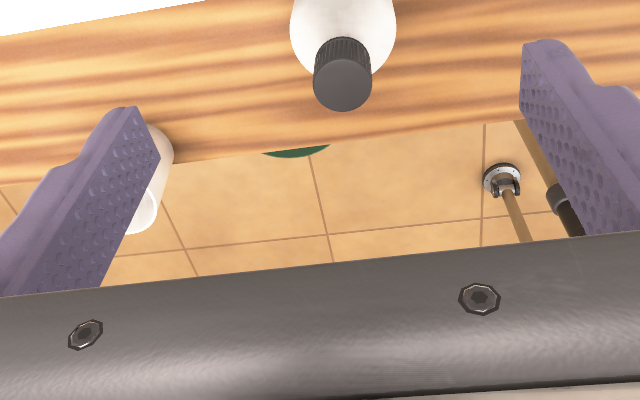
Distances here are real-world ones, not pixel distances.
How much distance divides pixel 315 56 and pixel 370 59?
0.027 metres

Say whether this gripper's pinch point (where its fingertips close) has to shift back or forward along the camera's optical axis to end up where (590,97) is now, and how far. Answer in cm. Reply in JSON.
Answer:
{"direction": "back", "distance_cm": 4.2}

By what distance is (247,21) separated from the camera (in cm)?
35.3

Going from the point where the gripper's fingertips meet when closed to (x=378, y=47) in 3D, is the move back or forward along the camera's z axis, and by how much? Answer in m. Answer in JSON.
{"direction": "forward", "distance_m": 0.099}

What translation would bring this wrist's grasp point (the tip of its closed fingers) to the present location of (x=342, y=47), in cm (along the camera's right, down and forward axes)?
(0.8, -3.8, 6.9)

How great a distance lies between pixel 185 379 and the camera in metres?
0.058

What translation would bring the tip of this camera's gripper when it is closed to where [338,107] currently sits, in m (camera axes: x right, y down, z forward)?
(0.007, -0.013, 0.075)

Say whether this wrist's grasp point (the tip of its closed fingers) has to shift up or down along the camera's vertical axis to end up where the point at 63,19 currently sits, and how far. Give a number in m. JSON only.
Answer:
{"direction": "up", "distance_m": 0.045}

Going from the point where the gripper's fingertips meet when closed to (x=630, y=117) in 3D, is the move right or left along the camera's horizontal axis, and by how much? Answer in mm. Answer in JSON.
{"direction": "right", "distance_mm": 60}

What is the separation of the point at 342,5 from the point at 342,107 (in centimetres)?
5.3

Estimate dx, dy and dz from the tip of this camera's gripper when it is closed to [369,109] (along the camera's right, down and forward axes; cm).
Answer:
(3.7, -4.2, 24.4)

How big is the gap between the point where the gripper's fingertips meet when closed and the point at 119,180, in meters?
0.062

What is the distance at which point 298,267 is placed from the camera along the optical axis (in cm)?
6.9

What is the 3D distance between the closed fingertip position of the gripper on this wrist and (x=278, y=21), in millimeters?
226

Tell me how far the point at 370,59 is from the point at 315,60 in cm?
3.2

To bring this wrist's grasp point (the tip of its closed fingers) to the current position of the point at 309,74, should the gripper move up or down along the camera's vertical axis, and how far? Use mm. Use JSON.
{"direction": "up", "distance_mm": 65}

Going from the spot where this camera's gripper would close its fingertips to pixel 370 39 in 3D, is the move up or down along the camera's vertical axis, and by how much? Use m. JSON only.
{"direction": "up", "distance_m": 0.048}

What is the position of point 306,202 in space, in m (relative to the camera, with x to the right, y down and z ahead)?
(-0.038, 0.007, 1.437)

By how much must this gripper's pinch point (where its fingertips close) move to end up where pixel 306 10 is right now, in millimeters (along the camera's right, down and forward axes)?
(-8, -65, 98)

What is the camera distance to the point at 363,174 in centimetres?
136.6
